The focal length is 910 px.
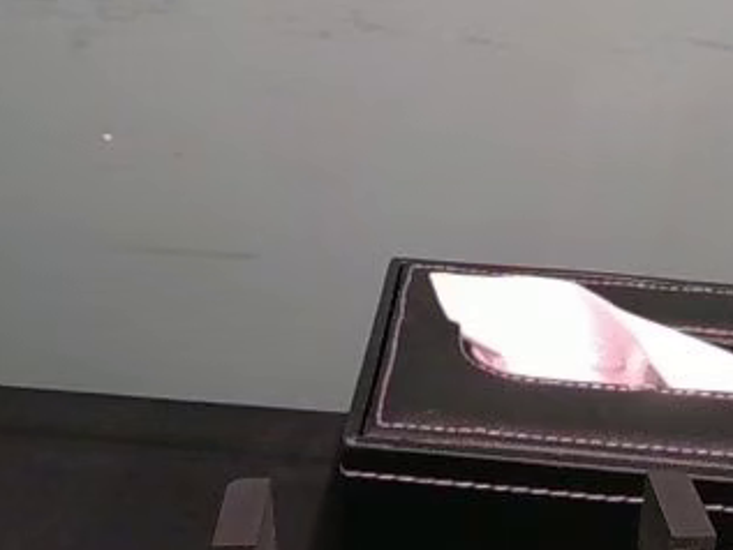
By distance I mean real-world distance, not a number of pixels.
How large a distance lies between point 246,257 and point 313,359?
100mm

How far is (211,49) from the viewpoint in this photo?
0.629 meters

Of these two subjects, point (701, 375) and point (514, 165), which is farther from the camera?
point (514, 165)

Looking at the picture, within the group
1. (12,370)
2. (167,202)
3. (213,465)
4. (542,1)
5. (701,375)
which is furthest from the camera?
(12,370)

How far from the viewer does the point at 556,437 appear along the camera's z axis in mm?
265

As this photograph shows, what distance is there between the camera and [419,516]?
0.881 ft

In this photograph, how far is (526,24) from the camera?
595 millimetres

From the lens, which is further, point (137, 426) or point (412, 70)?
point (412, 70)

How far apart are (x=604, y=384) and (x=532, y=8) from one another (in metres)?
0.367

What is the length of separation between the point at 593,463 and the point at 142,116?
490 millimetres

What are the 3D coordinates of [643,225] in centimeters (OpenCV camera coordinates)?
(20.0, -3.6, 64.8)

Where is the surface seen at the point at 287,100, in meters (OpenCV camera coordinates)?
(-0.055, -0.123, 0.638)

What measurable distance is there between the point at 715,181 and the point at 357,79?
26.0 cm

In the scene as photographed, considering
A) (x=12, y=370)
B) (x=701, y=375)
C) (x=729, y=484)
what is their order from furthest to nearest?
(x=12, y=370) > (x=701, y=375) > (x=729, y=484)

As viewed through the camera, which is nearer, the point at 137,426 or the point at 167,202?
the point at 137,426

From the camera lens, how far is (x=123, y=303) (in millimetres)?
729

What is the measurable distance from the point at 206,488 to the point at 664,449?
20.1 centimetres

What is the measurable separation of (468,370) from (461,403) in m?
0.019

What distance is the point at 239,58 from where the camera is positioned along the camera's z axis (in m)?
0.630

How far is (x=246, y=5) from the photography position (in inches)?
24.12

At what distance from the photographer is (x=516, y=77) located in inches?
24.06

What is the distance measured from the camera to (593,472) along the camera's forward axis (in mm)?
254

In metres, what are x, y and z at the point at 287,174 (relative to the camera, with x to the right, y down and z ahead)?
(-0.057, -0.074, 0.663)
